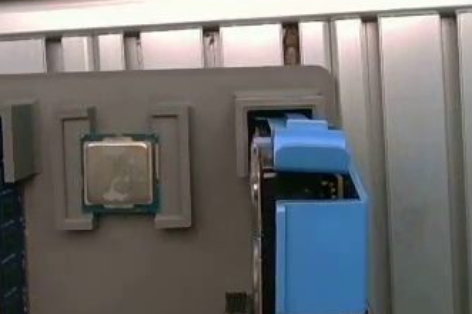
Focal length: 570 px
Prompt: For this image, determine the depth of the processor chip. I need it in cm.
Response: Somewhere near 26.3 cm.

Prompt: Across, is the processor chip bigger than 2 cm? Answer yes or no.
Response: Yes.

